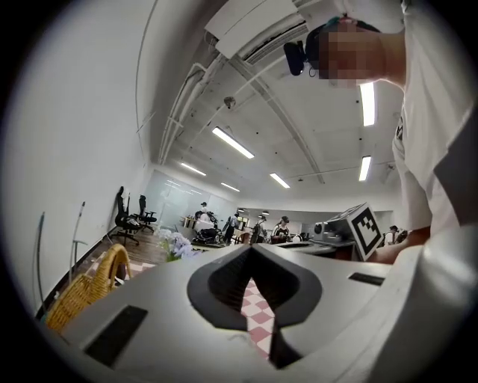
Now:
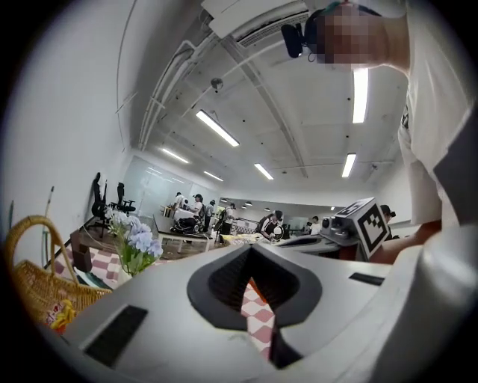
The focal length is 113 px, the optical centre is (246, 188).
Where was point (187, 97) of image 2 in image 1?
[201, 114]
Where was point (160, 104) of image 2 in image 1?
[177, 123]
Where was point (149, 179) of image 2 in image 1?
[169, 192]
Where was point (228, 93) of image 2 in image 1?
[241, 108]
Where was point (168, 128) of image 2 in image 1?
[186, 144]
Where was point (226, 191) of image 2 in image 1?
[243, 201]
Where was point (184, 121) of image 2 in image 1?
[200, 137]
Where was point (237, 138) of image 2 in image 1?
[252, 149]
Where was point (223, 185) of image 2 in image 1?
[240, 195]
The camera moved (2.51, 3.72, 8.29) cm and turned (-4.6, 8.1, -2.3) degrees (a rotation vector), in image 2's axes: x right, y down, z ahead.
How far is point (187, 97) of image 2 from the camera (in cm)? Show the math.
Match in image 1: (201, 114)
Lens distortion: too large to triangulate
Depth ~ 222.7 cm
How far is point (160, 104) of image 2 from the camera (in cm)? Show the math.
Match in image 1: (177, 123)
Lens distortion: too large to triangulate
Depth ~ 149.5 cm
